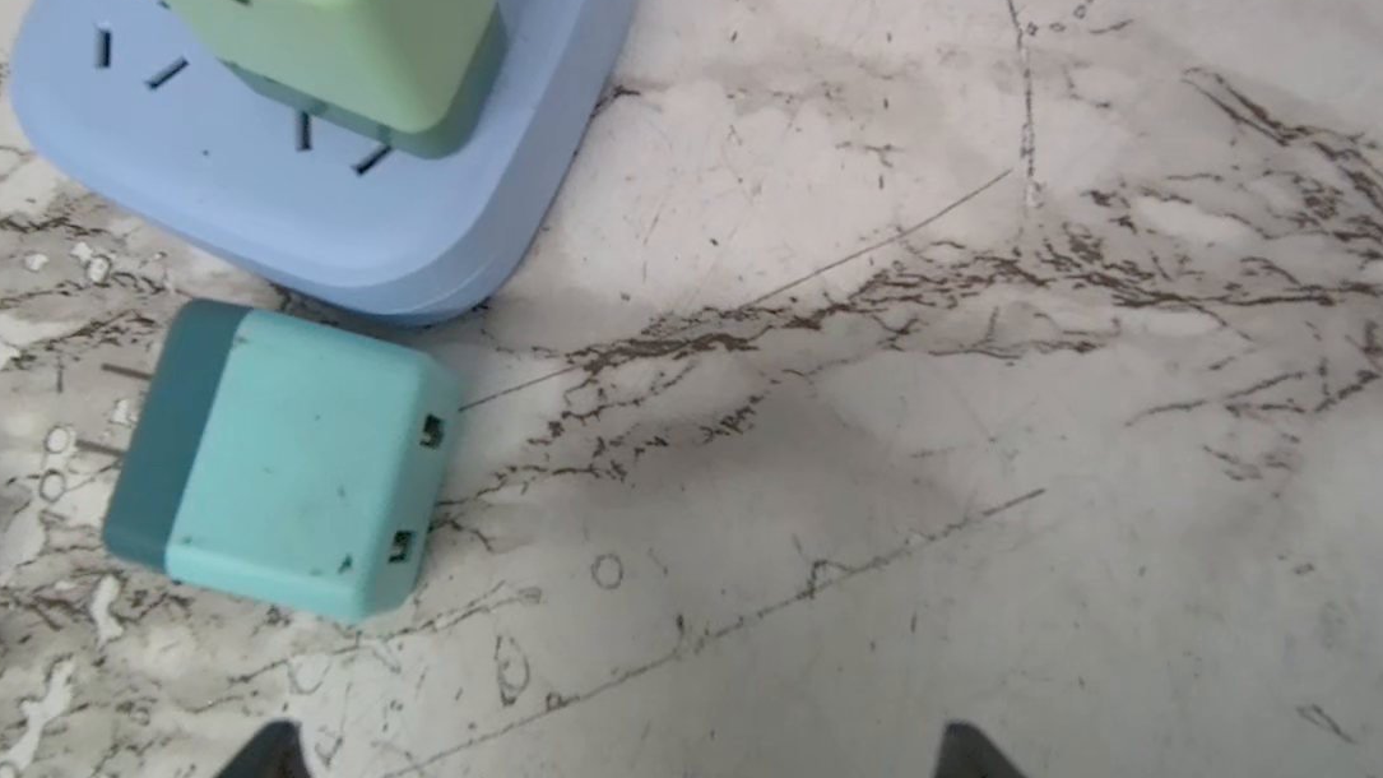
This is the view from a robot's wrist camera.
(1) camera fixed. does the teal plug move left or right to get centred horizontally?
Solution: right
(2) Is the teal plug less than 100 mm in width? Answer yes or no.
Solution: yes
